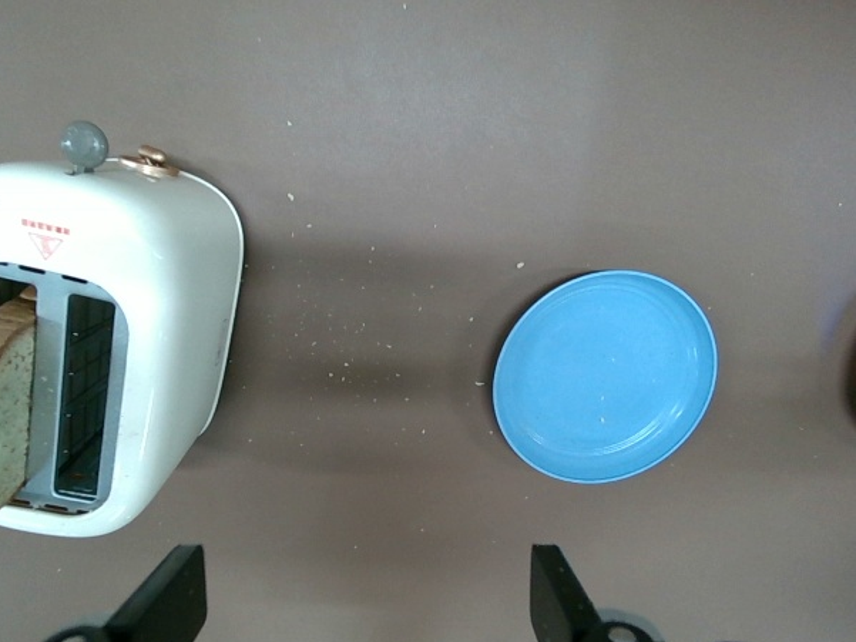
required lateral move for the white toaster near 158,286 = Left
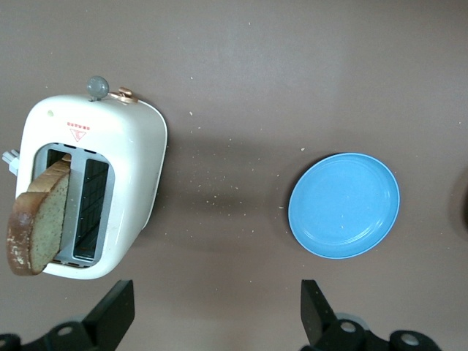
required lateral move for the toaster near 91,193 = Left
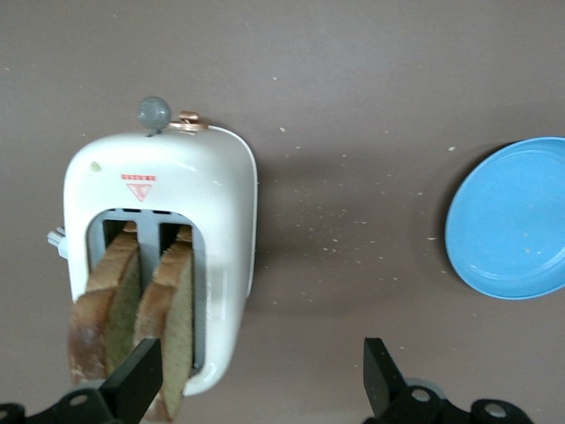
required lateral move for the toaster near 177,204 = Left
